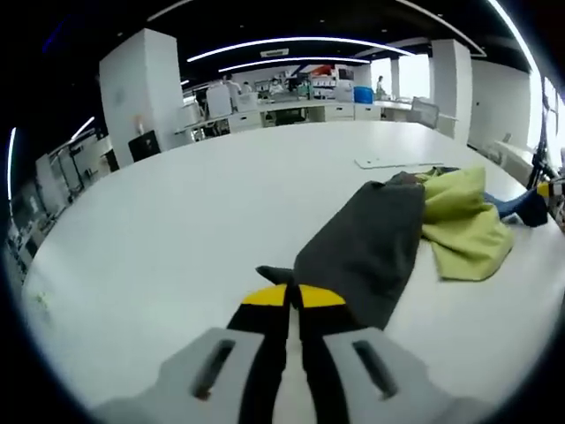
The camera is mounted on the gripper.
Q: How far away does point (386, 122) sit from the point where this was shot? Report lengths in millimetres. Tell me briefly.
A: The z-distance from the camera to point (386, 122) is 884 mm.
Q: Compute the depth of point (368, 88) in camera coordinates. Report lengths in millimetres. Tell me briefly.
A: The distance from the camera to point (368, 88) is 2063 mm.
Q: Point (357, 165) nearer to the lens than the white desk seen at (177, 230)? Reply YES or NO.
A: NO
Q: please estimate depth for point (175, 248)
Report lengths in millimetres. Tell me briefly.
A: The depth of point (175, 248) is 244 mm.
